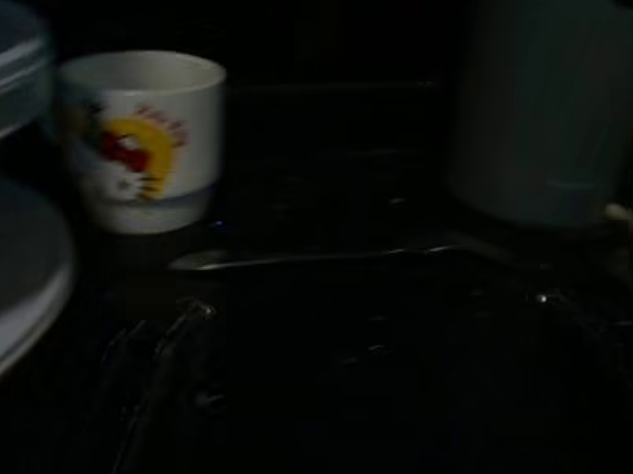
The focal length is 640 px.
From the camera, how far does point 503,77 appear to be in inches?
14.02

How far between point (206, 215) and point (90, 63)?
0.103 metres

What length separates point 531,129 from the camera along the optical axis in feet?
1.184

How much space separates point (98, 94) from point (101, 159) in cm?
3.3

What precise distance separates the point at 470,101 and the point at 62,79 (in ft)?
0.744

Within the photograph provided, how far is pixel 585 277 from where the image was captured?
351 mm

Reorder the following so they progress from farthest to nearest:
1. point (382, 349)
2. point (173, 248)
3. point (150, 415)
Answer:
point (173, 248), point (382, 349), point (150, 415)

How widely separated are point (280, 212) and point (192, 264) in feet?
0.241

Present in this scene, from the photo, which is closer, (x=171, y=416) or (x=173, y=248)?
(x=171, y=416)

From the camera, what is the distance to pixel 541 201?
14.99 inches

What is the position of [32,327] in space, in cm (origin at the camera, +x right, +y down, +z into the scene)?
(-10.8, 3.4, 25.0)

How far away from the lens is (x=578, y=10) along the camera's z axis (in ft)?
1.056

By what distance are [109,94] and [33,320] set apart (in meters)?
0.109

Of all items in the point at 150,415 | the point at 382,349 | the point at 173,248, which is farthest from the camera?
the point at 173,248

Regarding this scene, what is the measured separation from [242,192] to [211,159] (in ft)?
0.191

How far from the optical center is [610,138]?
0.368 metres

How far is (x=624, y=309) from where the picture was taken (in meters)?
0.323

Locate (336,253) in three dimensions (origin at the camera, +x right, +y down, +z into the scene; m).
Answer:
(0.011, 0.009, 0.349)

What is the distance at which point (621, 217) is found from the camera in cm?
42.3

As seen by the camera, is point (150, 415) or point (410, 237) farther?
point (410, 237)

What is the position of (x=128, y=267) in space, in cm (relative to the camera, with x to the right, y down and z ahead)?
(-9.2, 1.5, 31.9)

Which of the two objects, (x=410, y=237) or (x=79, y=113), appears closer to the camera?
(x=79, y=113)

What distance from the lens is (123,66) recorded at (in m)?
0.350
